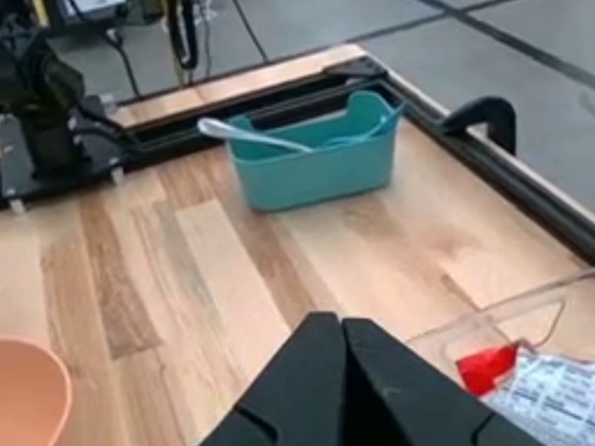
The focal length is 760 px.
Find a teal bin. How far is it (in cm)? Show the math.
Pixel: (289, 180)
Edge pixels: (239, 182), (396, 130)
Span in the image = √((396 - 239)² + (182 - 130)²) = 165 px
Actual span ≈ 14.7 cm
Depth = focal length × actual span / span in the image = 760 × 14.7 / 165 = 67.7 cm
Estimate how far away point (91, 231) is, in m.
0.723
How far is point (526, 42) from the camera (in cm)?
307.9
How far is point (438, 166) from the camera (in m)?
0.723
